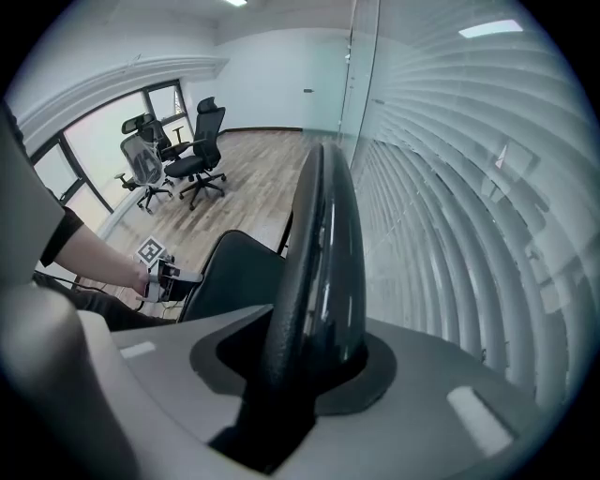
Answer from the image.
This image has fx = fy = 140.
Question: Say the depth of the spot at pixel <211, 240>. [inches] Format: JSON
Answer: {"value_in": 48}

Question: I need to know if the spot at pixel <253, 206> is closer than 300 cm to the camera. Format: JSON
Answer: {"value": true}

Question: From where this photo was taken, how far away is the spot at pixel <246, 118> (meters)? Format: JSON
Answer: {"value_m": 3.28}

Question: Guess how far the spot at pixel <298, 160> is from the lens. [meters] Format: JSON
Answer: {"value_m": 2.19}

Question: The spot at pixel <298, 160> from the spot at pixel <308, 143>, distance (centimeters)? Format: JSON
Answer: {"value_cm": 98}

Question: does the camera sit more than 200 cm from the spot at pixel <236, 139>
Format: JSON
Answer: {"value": true}

